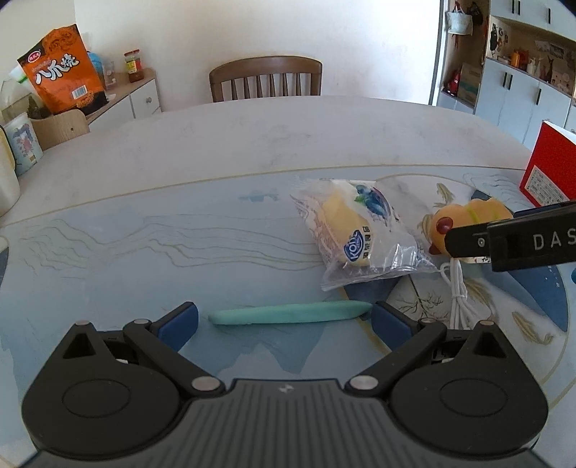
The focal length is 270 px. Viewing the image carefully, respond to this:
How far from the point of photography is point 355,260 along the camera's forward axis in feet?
0.47

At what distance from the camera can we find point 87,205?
25.1 cm

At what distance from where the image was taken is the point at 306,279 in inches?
6.99

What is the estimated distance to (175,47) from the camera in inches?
32.42

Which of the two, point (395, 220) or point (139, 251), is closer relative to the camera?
point (395, 220)

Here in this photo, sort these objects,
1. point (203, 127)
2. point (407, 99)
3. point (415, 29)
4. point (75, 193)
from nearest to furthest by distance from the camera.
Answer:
1. point (75, 193)
2. point (203, 127)
3. point (415, 29)
4. point (407, 99)

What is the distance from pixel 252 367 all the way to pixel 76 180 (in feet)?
1.20

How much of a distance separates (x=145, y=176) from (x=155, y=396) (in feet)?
0.96

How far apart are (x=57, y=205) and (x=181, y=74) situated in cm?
93.5

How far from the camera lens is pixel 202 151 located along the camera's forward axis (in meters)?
0.32

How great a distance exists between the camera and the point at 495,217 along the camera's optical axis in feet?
0.49

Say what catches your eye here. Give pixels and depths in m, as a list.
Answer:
- toy (464, 216): 0.159 m

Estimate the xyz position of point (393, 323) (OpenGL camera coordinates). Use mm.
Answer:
(48, -38, -110)

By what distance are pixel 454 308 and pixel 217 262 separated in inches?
6.59

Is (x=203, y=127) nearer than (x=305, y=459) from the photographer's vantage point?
No

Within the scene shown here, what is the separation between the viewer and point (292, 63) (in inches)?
35.57

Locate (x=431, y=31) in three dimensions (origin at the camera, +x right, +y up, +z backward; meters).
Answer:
(0.692, 0.988, -0.844)

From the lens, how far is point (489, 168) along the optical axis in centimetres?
30.3
